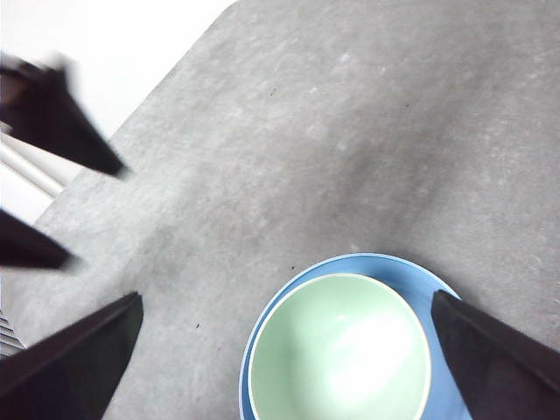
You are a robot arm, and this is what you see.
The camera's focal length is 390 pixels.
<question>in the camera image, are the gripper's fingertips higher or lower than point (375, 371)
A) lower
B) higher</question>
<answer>B)</answer>
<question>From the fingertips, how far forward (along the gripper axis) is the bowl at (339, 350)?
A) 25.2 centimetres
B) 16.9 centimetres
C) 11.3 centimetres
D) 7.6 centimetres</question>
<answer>B)</answer>
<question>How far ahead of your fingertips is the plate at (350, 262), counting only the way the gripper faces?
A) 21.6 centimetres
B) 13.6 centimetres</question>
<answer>A)</answer>
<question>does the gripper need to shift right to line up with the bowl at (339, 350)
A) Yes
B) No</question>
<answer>A)</answer>
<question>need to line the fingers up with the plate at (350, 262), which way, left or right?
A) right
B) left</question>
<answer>A)</answer>
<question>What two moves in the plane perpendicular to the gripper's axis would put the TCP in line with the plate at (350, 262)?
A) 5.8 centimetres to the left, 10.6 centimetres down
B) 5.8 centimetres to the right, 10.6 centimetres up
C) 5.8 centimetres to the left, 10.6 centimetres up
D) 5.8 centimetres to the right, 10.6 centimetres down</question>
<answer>D)</answer>
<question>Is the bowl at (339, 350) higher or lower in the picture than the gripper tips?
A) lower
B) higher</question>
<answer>A)</answer>
